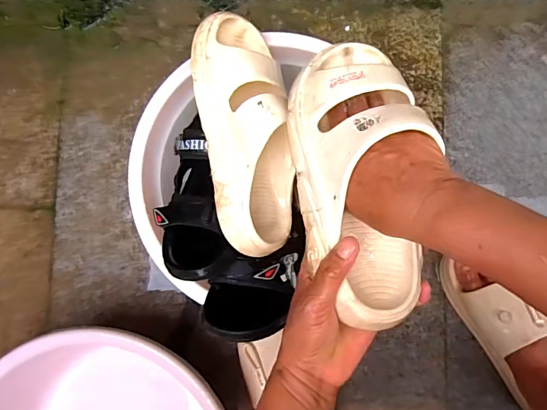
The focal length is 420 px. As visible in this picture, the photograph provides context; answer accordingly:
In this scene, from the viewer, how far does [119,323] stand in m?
0.666

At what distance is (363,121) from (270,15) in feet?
1.262

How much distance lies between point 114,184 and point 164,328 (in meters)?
0.234

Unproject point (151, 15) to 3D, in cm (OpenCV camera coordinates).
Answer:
(-19.5, -30.5, 65.4)

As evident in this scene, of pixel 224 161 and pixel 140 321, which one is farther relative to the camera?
pixel 140 321

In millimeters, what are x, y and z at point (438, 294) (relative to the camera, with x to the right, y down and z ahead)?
(239, 128, 611)

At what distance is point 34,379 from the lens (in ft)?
1.973

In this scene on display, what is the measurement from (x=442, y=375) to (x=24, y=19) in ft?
2.800

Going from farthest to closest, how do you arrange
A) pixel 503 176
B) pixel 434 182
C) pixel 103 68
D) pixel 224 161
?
pixel 103 68, pixel 503 176, pixel 224 161, pixel 434 182

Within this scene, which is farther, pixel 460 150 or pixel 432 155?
pixel 460 150

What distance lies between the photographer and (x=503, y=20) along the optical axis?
60.1cm

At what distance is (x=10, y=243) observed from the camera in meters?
0.684

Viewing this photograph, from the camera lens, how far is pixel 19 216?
2.220 ft

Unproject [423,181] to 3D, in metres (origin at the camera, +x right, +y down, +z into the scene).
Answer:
(0.110, -0.018, 0.304)

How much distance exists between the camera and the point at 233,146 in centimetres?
44.7

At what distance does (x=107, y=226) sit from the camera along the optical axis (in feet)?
2.174

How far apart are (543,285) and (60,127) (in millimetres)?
679

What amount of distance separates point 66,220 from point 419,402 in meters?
0.592

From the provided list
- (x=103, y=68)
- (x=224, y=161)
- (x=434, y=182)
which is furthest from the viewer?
(x=103, y=68)

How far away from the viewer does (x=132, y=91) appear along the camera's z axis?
658 millimetres

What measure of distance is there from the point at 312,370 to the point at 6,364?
0.431 meters

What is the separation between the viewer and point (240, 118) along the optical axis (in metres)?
0.435
